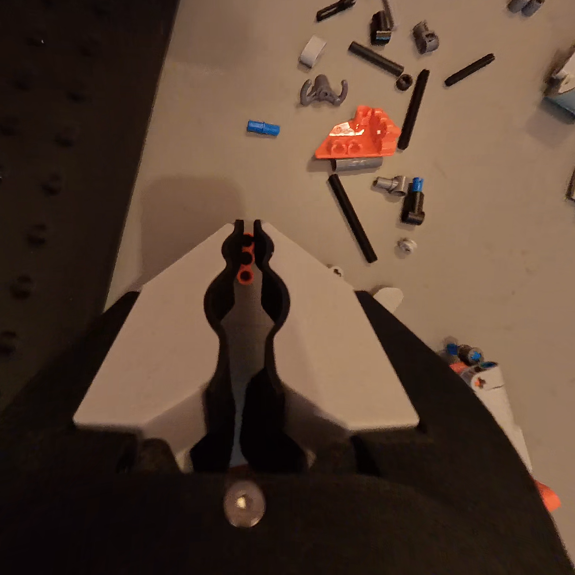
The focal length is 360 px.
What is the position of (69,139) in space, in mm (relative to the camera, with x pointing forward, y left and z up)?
(137, 94, 64)

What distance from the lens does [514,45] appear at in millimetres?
204

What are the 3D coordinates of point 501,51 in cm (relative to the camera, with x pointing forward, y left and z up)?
(20.2, -11.7, 13.3)

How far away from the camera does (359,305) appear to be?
0.094m

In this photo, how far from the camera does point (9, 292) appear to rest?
129 mm

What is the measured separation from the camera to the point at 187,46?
0.170 metres

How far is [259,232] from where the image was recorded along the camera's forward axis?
0.400 feet

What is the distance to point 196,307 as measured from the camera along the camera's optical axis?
87 mm

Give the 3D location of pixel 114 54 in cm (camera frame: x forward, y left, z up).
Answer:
(14.3, 7.8, 10.6)

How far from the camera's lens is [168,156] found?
164 mm

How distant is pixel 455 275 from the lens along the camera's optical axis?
18.6 centimetres

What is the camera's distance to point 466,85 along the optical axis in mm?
197

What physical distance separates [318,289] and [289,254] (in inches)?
0.73

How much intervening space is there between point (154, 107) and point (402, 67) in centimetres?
13.1

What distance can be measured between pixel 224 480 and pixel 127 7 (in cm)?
19.4
